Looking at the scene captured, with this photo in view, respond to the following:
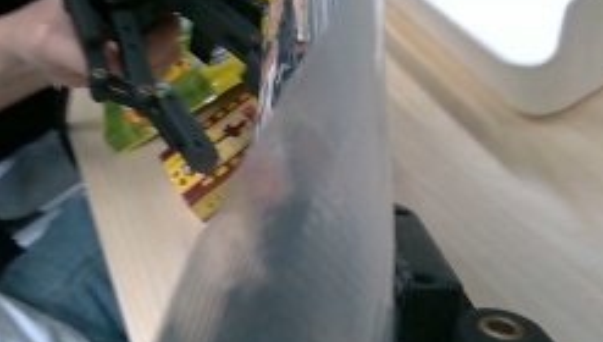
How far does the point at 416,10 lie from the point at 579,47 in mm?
111

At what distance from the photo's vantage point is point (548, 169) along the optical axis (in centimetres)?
28.5

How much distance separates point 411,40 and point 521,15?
7.1cm

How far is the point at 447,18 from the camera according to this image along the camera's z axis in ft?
0.996

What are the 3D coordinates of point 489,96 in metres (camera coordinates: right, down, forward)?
(0.113, -0.044, 0.327)

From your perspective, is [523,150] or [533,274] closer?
[533,274]

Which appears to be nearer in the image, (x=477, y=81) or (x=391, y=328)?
(x=391, y=328)

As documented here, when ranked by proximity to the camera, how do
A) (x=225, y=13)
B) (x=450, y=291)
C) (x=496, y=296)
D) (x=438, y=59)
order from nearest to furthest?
(x=450, y=291), (x=496, y=296), (x=225, y=13), (x=438, y=59)

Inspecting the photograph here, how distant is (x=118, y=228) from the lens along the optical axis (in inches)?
14.99

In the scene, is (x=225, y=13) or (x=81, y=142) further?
(x=81, y=142)

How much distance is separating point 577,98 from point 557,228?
0.078m

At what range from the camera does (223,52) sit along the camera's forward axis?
414 mm

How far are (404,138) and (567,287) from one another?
128mm

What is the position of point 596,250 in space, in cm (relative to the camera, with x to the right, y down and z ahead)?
(13.7, 3.7, 25.1)

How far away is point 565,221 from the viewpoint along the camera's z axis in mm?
264

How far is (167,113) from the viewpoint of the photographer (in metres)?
0.248

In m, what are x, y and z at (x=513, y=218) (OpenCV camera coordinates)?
(0.108, 0.025, 0.275)

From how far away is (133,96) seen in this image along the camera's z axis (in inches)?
10.11

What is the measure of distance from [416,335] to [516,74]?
0.772 ft

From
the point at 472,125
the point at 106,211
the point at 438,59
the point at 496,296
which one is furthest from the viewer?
the point at 106,211

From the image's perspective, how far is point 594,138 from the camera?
286mm

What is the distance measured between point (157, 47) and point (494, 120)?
0.652 ft

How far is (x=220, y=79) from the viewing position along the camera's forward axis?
0.405m
